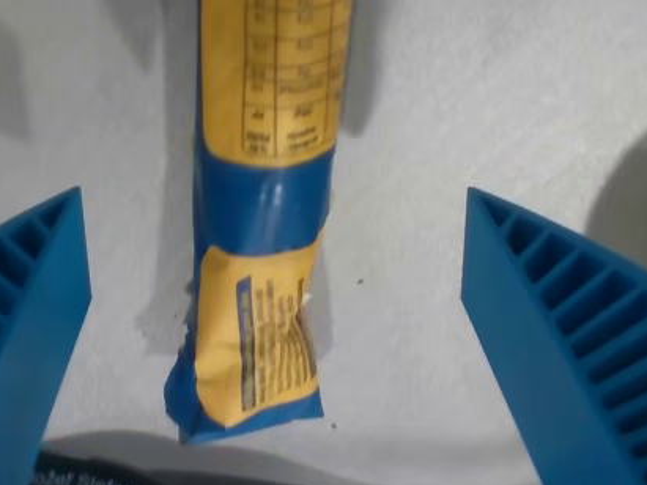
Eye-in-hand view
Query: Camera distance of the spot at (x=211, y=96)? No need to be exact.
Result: Roughly 202 millimetres
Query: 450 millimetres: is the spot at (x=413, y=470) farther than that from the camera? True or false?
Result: False
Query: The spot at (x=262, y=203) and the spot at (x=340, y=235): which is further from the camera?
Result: The spot at (x=340, y=235)
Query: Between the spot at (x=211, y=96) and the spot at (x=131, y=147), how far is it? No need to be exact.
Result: Roughly 40 millimetres
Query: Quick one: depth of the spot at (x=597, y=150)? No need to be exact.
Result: Roughly 244 millimetres
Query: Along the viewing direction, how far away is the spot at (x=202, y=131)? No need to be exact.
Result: Roughly 210 millimetres
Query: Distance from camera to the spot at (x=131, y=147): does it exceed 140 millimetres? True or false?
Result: True
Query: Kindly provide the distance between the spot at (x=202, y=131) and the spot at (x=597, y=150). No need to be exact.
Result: Roughly 102 millimetres
